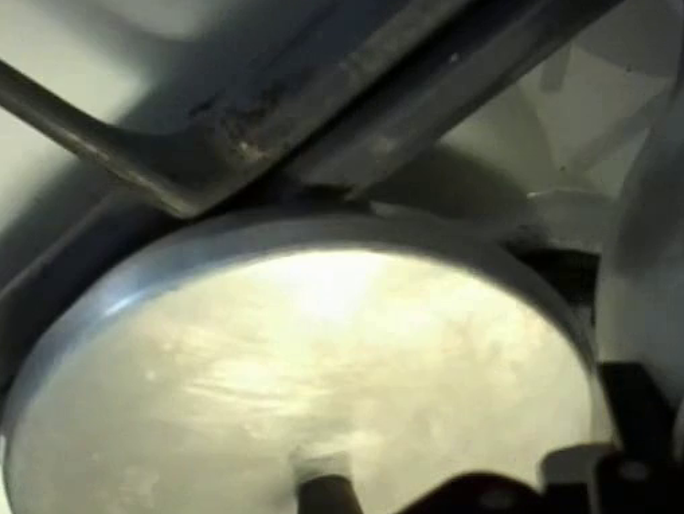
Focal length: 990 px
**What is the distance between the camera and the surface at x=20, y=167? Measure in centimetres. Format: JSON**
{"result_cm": 26.4}

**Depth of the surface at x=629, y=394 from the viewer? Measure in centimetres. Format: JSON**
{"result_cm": 14.5}

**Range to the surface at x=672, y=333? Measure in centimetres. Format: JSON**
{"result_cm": 14.1}

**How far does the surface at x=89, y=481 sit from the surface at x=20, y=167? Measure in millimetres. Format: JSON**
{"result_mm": 81}

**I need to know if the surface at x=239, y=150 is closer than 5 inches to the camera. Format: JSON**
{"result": false}

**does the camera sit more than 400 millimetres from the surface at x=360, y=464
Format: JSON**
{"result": false}

